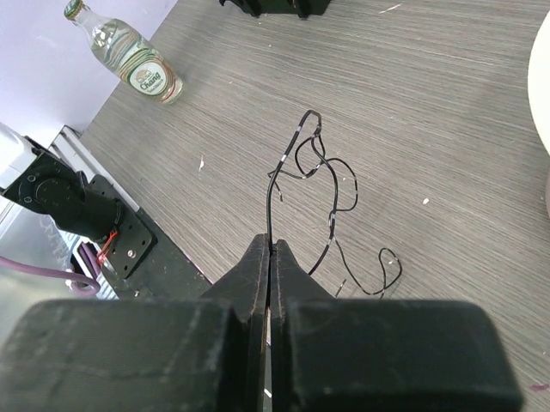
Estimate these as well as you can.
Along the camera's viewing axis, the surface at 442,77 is 324 millimeters out.
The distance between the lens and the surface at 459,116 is 303 millimeters.
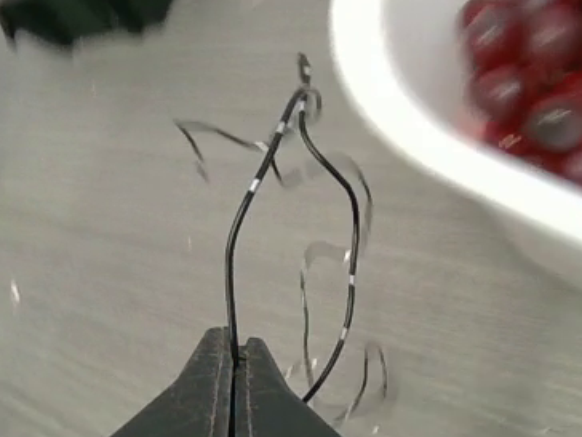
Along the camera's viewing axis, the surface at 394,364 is 310 millimeters out.
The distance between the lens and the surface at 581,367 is 273 millimeters.
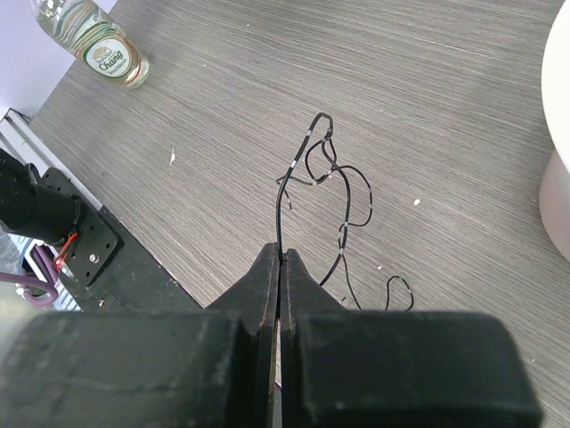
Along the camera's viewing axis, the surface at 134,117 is 461 millimeters out.
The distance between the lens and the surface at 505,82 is 286 millimeters.
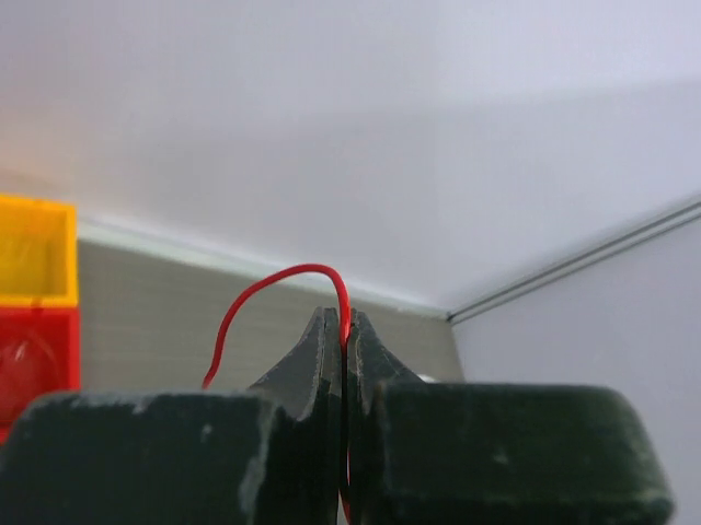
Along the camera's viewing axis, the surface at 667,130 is 574 millimeters out.
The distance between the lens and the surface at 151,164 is 495 millimeters.
